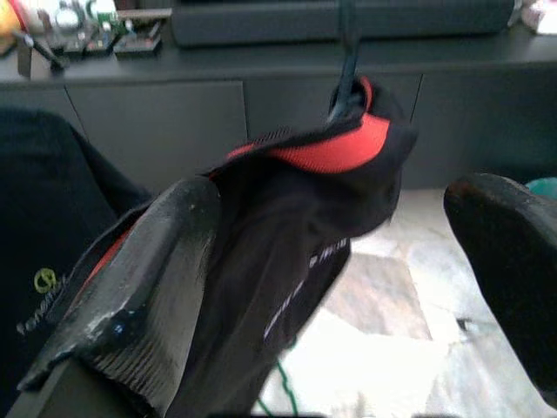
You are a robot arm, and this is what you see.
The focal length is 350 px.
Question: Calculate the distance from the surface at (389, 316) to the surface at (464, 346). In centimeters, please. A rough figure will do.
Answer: 17 cm

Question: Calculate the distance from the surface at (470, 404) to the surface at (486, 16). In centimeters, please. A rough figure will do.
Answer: 84 cm

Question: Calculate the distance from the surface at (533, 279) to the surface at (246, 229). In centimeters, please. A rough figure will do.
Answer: 8 cm

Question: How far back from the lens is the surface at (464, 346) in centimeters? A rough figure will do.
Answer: 79 cm

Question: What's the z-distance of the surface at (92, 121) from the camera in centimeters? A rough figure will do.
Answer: 77 cm

